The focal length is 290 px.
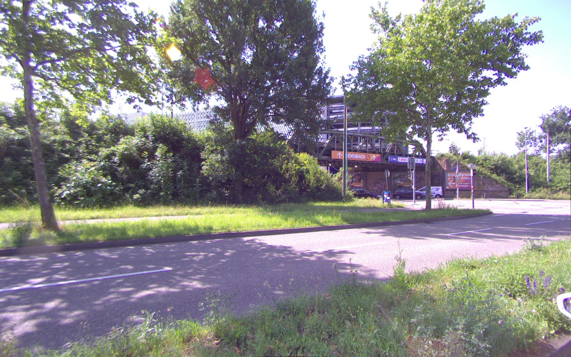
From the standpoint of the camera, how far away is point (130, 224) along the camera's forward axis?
29.9 feet

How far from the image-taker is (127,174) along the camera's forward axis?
20.2 meters

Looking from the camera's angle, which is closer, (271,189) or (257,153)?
(257,153)

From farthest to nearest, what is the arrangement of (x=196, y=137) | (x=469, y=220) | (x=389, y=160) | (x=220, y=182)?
(x=389, y=160) → (x=196, y=137) → (x=220, y=182) → (x=469, y=220)

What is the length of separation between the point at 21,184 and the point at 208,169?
10.6m

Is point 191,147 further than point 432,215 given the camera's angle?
Yes

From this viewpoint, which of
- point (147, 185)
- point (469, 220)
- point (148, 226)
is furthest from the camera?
point (147, 185)

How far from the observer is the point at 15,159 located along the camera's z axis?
18.3 meters

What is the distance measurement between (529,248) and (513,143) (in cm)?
6249

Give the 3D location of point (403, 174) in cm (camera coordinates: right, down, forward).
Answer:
(1967, -99, 4994)

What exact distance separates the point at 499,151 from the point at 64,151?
2468 inches

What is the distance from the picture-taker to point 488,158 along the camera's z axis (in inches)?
1880

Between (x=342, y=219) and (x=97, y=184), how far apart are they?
15.1m

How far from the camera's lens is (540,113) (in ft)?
207

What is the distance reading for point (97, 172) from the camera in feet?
62.3

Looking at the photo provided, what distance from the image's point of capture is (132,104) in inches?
408

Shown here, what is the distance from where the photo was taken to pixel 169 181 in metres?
20.0

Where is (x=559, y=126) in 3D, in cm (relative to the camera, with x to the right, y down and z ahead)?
(5624, -1073, 6055)

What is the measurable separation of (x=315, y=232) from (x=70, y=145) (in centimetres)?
2053

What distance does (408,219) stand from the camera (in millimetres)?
13891

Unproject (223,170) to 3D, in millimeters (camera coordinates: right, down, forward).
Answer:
(-4689, -731, 21412)

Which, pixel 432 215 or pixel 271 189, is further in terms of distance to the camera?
pixel 271 189

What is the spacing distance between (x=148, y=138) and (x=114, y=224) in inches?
659
